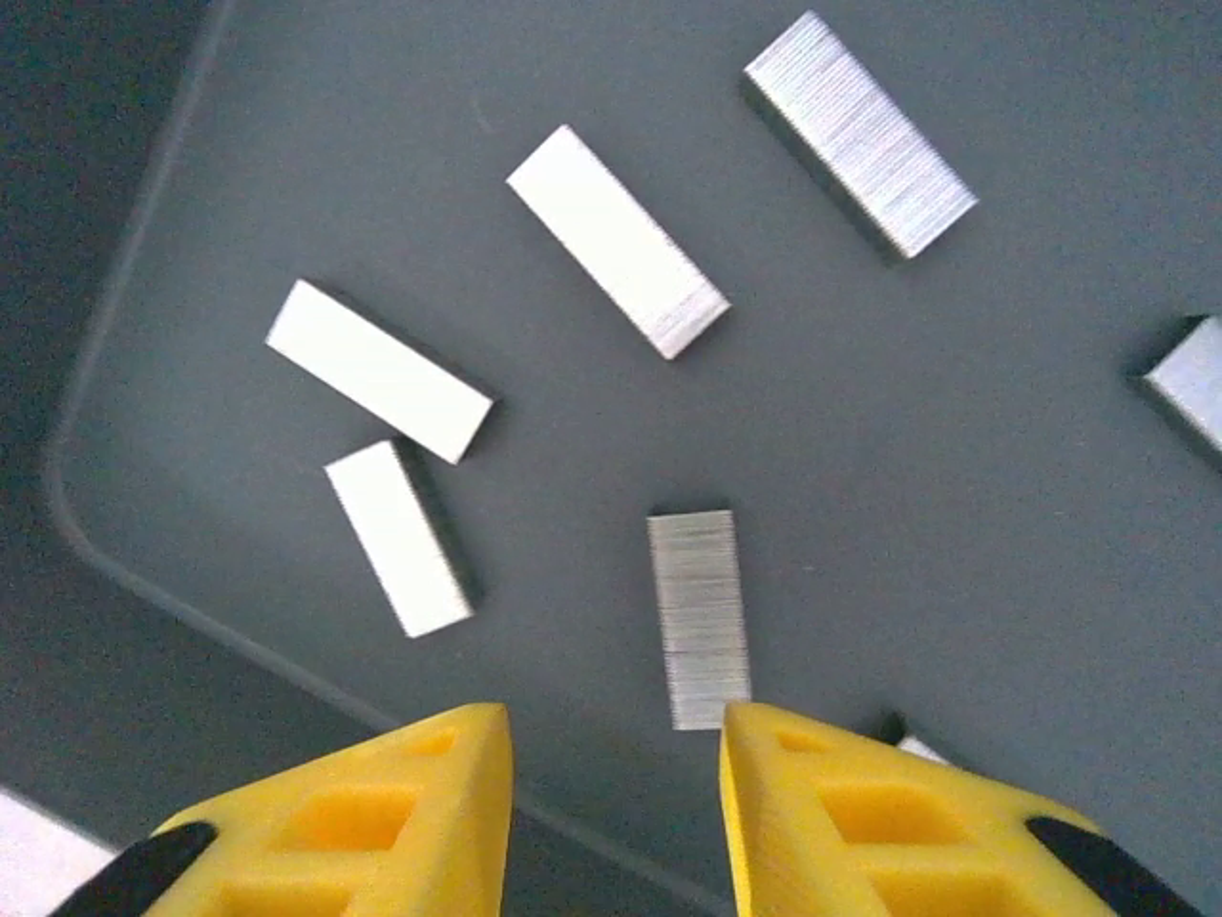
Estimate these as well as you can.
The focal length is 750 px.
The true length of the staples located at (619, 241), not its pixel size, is 4 cm.
